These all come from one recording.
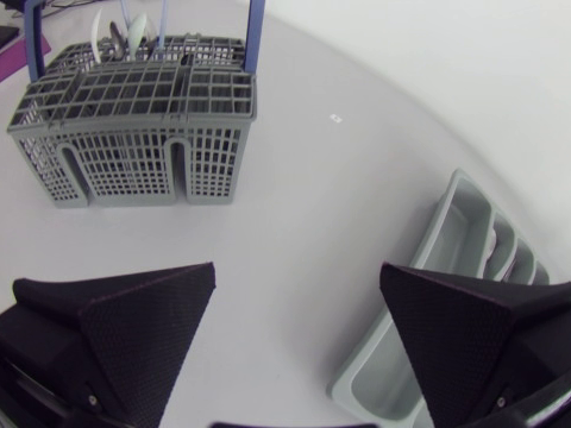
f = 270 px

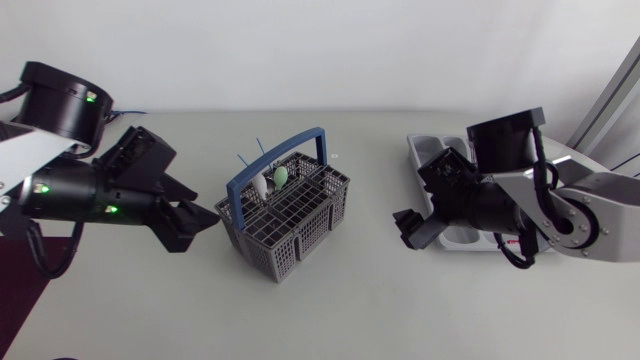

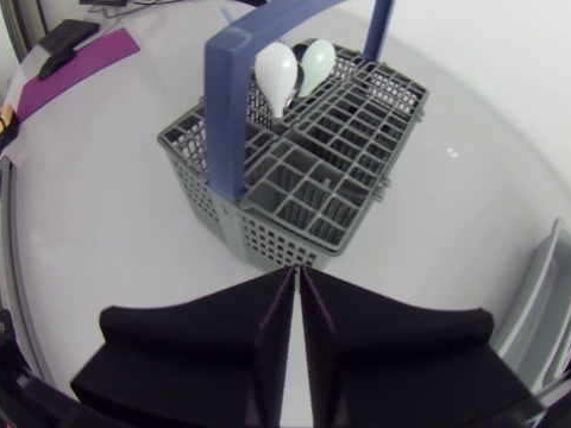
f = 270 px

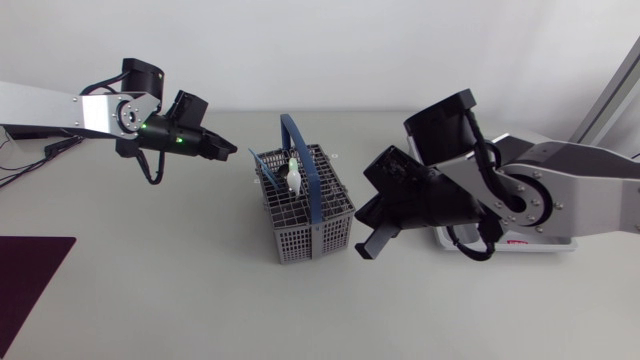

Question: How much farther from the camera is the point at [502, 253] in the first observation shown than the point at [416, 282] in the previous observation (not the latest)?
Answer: 57 millimeters.

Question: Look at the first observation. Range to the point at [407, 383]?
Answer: ~213 millimeters.

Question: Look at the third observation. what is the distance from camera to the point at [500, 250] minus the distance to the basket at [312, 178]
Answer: ~119 millimeters.

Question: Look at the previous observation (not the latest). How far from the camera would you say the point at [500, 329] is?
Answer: ~223 millimeters.

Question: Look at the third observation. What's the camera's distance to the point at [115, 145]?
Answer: ~320 millimeters.

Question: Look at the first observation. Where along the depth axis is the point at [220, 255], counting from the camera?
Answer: ~252 millimeters.

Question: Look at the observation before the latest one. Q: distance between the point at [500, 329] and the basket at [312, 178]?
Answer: ~292 millimeters.

